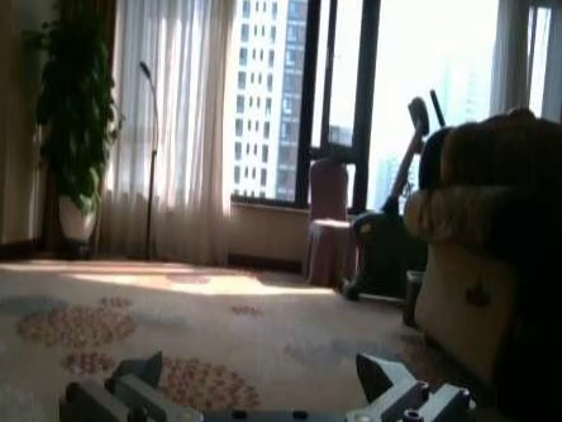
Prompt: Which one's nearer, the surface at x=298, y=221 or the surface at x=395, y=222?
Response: The surface at x=395, y=222

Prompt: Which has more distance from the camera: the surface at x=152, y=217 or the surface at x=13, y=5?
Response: The surface at x=152, y=217

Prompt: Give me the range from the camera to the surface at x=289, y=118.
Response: 4.22 metres

